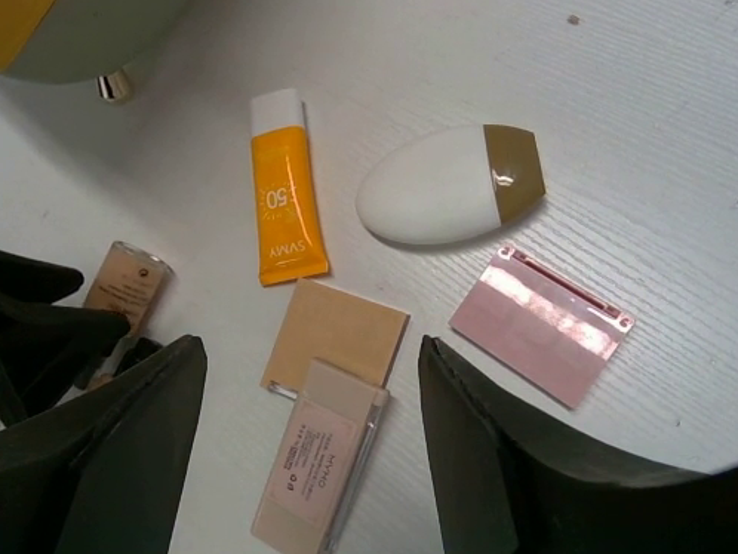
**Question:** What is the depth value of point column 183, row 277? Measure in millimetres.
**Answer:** 369

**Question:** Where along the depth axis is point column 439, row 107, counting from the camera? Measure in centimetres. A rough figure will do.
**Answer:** 34

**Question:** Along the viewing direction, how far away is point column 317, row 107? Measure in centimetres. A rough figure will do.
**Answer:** 36

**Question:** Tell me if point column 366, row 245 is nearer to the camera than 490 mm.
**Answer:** Yes

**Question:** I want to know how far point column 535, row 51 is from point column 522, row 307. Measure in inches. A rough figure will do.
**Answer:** 6

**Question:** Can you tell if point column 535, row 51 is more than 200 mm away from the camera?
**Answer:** Yes

